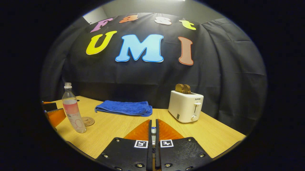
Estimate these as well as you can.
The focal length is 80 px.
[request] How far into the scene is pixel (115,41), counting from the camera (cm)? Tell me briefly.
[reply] 47.4 centimeters from the camera.
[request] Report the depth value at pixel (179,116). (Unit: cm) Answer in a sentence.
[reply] It's about 32.9 centimeters away.
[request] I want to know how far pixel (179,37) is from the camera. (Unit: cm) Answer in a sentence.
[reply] Pixel (179,37) sits about 52.2 centimeters away.
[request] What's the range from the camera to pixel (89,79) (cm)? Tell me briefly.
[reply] Maybe 47.8 centimeters.
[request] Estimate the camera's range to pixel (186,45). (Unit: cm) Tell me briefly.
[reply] Maybe 53.1 centimeters.
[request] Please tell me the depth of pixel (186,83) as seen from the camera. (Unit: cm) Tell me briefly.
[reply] Roughly 55.1 centimeters from the viewpoint.
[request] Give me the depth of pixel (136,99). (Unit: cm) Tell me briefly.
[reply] Roughly 54.1 centimeters.
